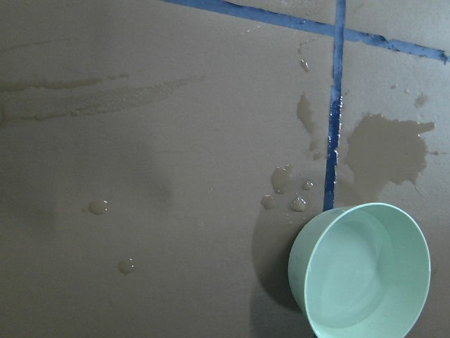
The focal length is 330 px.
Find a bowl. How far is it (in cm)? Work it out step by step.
Pixel: (360, 267)
Edge pixels: (288, 270), (429, 270)
Apparent span = 429 - 288 = 141 px
Actual span ~ 11.7 cm
Distance = focal length * actual span / apparent span = 330 * 11.7 / 141 = 27.4 cm
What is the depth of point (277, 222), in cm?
27.1
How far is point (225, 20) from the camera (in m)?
0.251
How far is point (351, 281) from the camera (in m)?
0.284
